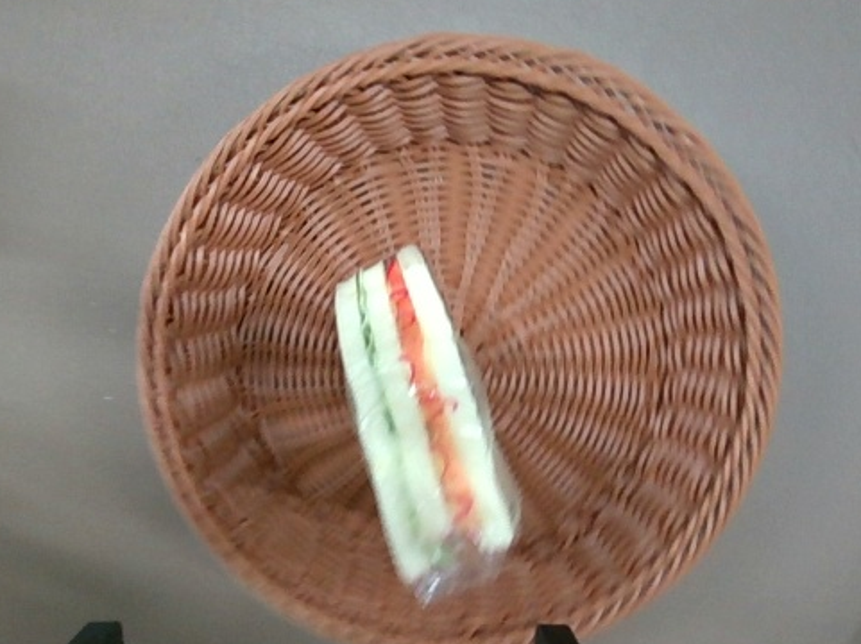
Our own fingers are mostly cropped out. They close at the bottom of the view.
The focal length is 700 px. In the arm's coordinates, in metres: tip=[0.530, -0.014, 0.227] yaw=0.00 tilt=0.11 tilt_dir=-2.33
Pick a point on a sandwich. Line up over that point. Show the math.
Sandwich: at (426, 430)
Spot straight below the gripper: (376, 468)
Error right in the picture ~ 0.020 m
Error up in the picture ~ 0.015 m
Picture right, in the arm's axes = (cos(yaw), sin(yaw)) = (cos(0.00), sin(0.00)) = (1.000, 0.000)
Picture up, in the arm's axes = (-sin(yaw), cos(yaw)) = (0.000, 1.000)
Move = error right * picture right + error up * picture up = 0.020 * (1.000, 0.000) + 0.015 * (0.000, 1.000) = (0.020, 0.015) m
New position = tip + move = (0.530, -0.014) + (0.020, 0.015) = (0.550, 0.001) m
Length of the move = sqrt(0.020**2 + 0.015**2) = 0.025 m
Already lined up (within 0.02 m)? 0.025 >= 0.02, so no
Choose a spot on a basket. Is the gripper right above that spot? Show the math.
Basket: at (650, 262)
Spot straight below the gripper: (376, 468)
Error right in the picture ~ 0.128 m
Error up in the picture ~ 0.078 m
Picture right, in the arm's axes = (cos(yaw), sin(yaw)) = (cos(0.00), sin(0.00)) = (1.000, 0.000)
Picture up, in the arm's axes = (-sin(yaw), cos(yaw)) = (0.000, 1.000)
Move = error right * picture right + error up * picture up = 0.128 * (1.000, 0.000) + 0.078 * (0.000, 1.000) = (0.128, 0.078) m
New position = tip + move = (0.530, -0.014) + (0.128, 0.078) = (0.658, 0.064) m
Length of the move = sqrt(0.128**2 + 0.078**2) = 0.150 m
Lined up (within 0.02 m)? 0.150 >= 0.02, so no
